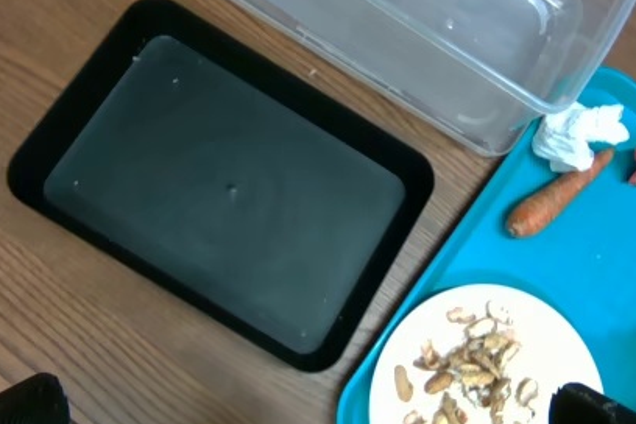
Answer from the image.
Query: Would turning the camera to the right make the black tray at [192, 159] drift toward the edge of the frame?
a: yes b: no
Result: a
Query: Someone directly in front of the camera, looking back at it, wants to face the black tray at [192, 159]. Should they turn right or left?
a: left b: right
Result: b
